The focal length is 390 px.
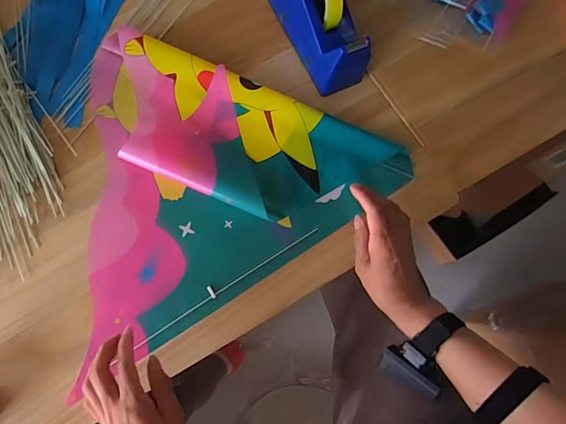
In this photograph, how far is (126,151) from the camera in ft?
1.772

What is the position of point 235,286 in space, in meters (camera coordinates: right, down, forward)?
(-0.069, 0.103, 0.541)

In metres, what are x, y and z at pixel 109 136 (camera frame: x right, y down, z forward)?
(-0.268, -0.116, 0.569)

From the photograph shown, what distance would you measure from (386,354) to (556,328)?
1.677 ft

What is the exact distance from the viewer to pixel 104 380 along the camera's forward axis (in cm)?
39.2

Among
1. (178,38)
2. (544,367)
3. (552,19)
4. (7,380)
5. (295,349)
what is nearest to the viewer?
(7,380)

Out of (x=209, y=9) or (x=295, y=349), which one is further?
(x=295, y=349)

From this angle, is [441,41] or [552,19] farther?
[552,19]

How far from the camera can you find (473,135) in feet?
1.982

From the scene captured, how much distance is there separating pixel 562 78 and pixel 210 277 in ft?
2.027

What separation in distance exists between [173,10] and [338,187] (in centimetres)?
40.8

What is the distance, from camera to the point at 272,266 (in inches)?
22.13

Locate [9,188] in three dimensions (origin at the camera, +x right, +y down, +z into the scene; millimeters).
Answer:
(-395, -34, 520)

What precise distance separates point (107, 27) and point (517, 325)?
97.4 cm

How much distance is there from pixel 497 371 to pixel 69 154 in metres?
0.602

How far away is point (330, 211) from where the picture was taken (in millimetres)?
580

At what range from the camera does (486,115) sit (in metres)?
0.605

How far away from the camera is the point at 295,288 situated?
1.896 feet

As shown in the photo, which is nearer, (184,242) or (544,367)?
(184,242)

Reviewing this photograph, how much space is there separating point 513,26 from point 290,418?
982 mm

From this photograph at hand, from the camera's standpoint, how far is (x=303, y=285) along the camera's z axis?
58.2cm

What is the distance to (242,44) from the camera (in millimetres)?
610

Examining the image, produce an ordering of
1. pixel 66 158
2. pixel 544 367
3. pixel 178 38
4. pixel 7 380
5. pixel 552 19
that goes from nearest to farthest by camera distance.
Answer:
1. pixel 7 380
2. pixel 66 158
3. pixel 178 38
4. pixel 552 19
5. pixel 544 367
